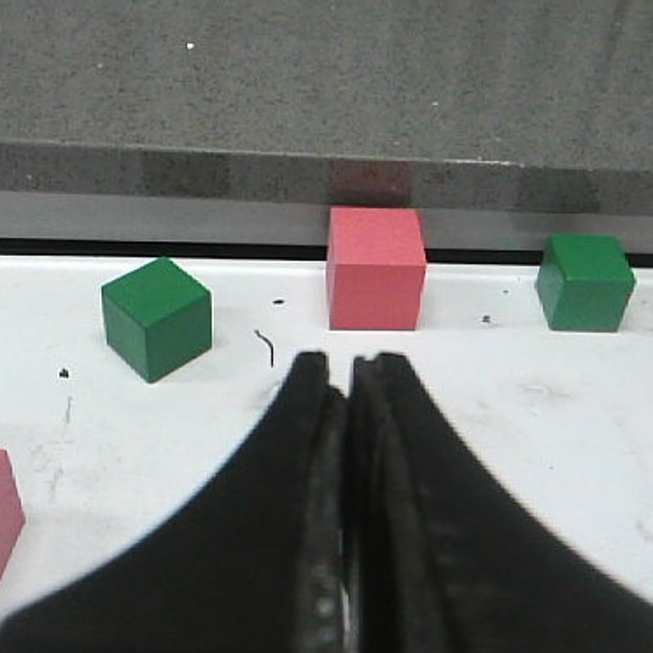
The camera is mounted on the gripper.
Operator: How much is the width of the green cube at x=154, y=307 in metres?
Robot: 0.071 m
